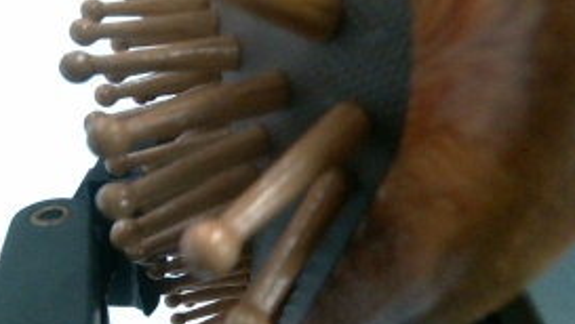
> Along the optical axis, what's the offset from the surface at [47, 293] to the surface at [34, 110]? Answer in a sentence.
The surface at [34, 110] sits 23.0 cm further back.
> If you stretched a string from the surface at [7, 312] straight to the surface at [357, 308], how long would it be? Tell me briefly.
Close to 4.9 cm.
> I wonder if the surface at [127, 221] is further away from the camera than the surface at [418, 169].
Yes.
